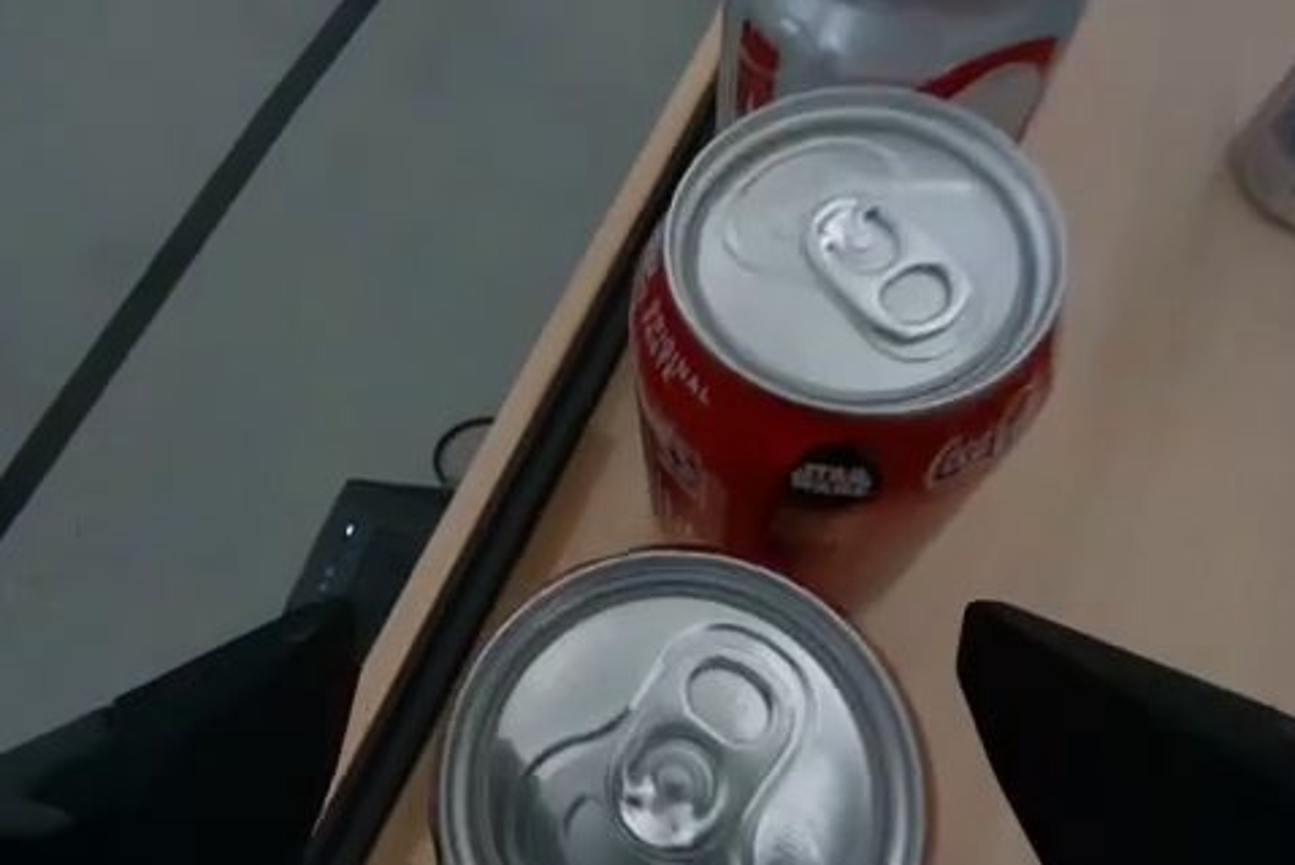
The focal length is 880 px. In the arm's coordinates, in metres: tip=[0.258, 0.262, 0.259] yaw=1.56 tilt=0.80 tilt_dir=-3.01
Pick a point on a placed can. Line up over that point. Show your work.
Placed can: at (678, 771)
Going straight down, the gripper lands at: (672, 643)
Gap right in the image: about 0.001 m
Gap up in the image: about -0.017 m
Image right, in the arm's axes = (cos(yaw), sin(yaw)) = (cos(1.56), sin(1.56)) = (0.011, 1.000)
Image up, in the arm's axes = (-sin(yaw), cos(yaw)) = (-1.000, 0.011)
Move = gap right * image right + gap up * image up = 0.001 * (0.011, 1.000) + (-0.017) * (-1.000, 0.011) = (0.017, 0.001) m
Target = tip + move = (0.258, 0.262) + (0.017, 0.001) = (0.275, 0.263) m
Distance to move = sqrt(0.017^2 + 0.001^2) = 0.017 m
Lined up to begin with (within 0.02 m)? 0.017 < 0.02, so yes
